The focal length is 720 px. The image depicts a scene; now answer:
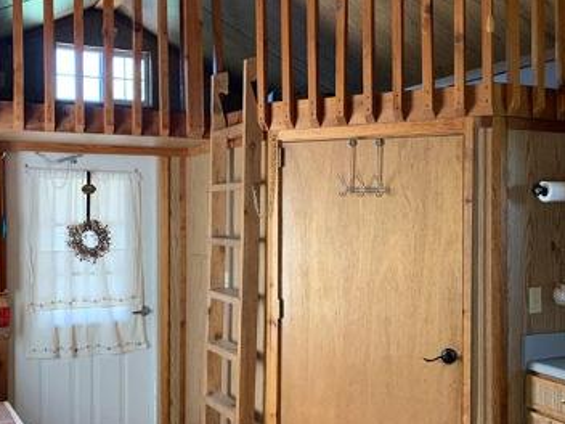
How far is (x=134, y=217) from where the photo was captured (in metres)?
4.73

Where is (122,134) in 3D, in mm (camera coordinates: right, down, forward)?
(-865, -422, 4015)

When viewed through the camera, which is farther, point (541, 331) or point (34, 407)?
point (34, 407)

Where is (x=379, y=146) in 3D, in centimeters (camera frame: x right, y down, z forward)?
(45, -30, 332)

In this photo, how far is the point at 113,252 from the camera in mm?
4685

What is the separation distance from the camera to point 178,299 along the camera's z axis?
476 centimetres

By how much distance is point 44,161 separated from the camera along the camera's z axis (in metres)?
4.50

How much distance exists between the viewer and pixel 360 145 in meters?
3.38

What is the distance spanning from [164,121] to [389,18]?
148 centimetres

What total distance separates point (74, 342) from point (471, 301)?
2.65 meters

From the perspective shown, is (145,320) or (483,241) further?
(145,320)

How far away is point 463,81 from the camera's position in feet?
10.0

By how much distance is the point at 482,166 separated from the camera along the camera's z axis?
3041mm

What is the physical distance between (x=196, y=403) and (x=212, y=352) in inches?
29.0

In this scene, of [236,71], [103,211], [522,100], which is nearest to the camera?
[522,100]

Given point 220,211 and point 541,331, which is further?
point 220,211

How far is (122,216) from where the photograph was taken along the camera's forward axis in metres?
4.71

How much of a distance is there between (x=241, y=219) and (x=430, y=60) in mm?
1244

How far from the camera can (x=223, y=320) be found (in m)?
4.07

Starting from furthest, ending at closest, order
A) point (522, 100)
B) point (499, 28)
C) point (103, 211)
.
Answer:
point (103, 211)
point (499, 28)
point (522, 100)

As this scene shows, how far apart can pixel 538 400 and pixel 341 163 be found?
4.61 ft

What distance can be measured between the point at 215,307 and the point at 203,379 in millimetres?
569

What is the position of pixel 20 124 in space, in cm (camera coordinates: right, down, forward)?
(-132, -44, 378)
